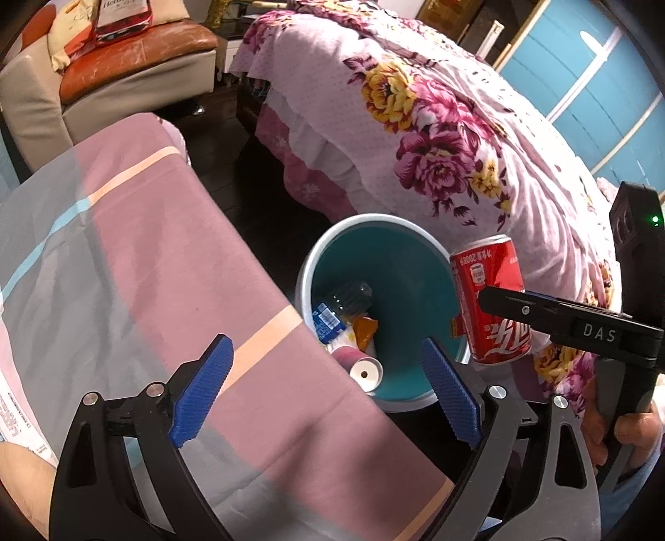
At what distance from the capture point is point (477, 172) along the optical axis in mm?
281

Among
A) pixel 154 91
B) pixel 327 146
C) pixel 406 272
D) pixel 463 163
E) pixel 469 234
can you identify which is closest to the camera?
pixel 463 163

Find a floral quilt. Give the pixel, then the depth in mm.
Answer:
(436, 125), 290 mm

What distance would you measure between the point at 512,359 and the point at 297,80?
1.792 feet

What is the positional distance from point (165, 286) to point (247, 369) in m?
0.084

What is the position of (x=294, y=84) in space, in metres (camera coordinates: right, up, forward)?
(-0.062, 0.376, 0.413)

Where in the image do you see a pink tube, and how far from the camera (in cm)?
[362, 366], 35.1 cm

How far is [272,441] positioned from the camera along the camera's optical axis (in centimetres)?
13.9

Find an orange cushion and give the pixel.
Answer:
[137,53]

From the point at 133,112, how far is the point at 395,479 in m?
1.199

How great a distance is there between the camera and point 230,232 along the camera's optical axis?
194mm

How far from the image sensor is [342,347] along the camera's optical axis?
0.385 m

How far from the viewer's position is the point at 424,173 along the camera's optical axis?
33.9 centimetres

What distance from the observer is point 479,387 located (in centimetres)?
7.1

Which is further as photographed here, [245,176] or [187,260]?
[245,176]

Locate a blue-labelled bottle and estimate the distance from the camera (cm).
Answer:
(336, 307), 40.2 cm

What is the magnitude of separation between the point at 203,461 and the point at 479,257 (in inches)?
9.33

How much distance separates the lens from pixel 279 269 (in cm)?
75.1

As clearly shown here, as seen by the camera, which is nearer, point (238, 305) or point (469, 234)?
point (238, 305)

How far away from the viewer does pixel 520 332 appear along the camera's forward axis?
0.141 meters

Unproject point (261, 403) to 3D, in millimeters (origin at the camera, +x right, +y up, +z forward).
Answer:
(-42, -87, 148)

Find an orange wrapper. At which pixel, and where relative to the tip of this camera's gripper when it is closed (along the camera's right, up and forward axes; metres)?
(366, 328), offset (0.073, -0.067, 0.309)
